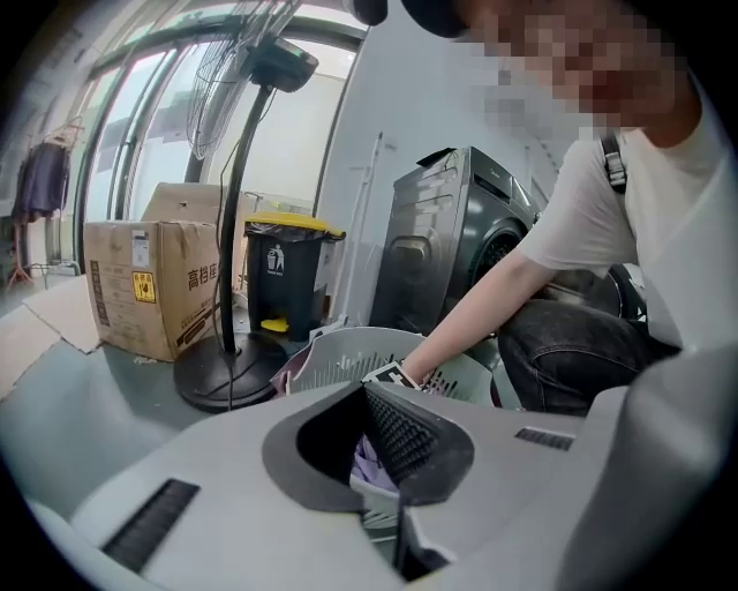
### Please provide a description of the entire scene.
A person in a white top and dark trousers crouches beside front-loading laundry machines and reaches toward a pale, slotted basket. A standing fan, a cardboard box and a dark bin with a yellow lid stand nearby, with glazed doors and hanging clothes farther back. Part of a light grey gripper with black inserts fills the foreground.

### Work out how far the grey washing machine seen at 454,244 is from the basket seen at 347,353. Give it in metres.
0.397

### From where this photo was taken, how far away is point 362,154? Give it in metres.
0.887

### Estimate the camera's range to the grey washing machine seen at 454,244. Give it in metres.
0.441

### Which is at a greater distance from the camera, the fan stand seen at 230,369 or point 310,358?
fan stand seen at 230,369

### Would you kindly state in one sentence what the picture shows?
The picture shows a wide-angle view past a grey gripper of a person reaching toward a laundry basket in a room with front-loading machines, a fan and a bin.

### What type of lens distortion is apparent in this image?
Fisheye distortion with dark corners

